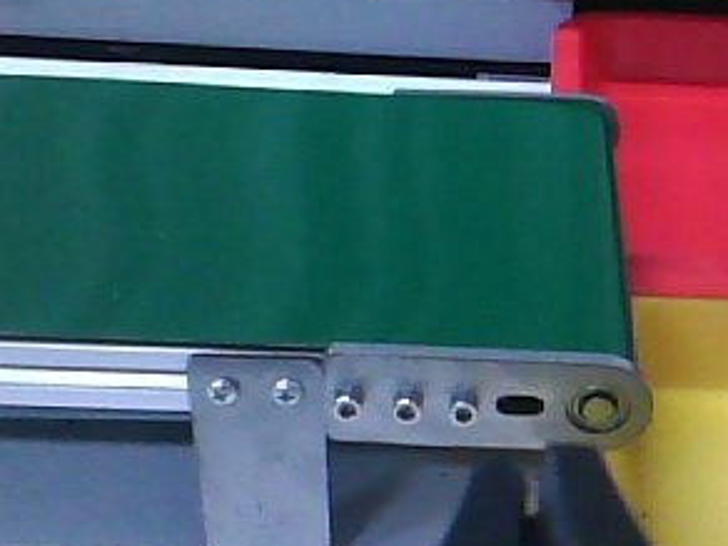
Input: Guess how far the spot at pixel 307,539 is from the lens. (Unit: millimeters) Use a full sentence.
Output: Relative to the camera, the spot at pixel 307,539 sits at a depth of 339 millimeters.
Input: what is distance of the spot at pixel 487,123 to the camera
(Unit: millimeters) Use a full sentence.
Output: From where the picture was taken, the spot at pixel 487,123 is about 412 millimeters away.
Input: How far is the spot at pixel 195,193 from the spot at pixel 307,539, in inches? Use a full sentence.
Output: The spot at pixel 195,193 and the spot at pixel 307,539 are 4 inches apart.
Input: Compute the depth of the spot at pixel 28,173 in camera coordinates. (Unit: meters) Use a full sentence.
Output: In camera coordinates, the spot at pixel 28,173 has a depth of 0.39 meters.
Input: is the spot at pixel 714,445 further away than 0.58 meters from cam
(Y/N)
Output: N
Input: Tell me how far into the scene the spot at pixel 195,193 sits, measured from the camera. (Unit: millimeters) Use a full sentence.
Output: Relative to the camera, the spot at pixel 195,193 sits at a depth of 376 millimeters.
